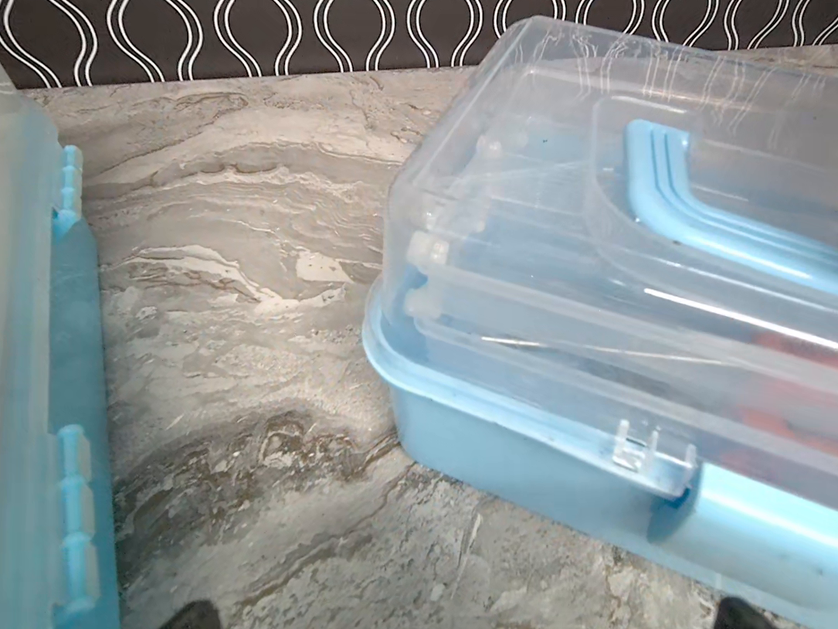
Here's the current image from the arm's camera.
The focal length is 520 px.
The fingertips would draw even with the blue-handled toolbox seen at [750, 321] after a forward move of six centimetres.
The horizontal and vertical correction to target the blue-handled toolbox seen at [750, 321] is eight centimetres right and one centimetre up.
